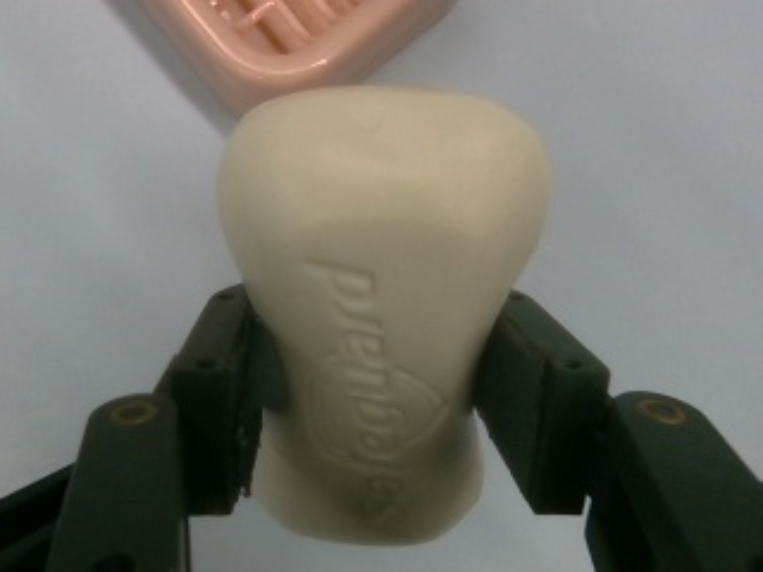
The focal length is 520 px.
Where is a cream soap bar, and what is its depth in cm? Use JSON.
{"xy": [385, 184], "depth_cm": 7.4}
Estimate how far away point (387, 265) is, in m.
0.077
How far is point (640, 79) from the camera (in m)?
0.162
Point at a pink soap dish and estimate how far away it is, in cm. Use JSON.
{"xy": [299, 60], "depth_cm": 12.4}
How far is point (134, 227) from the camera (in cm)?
15.4
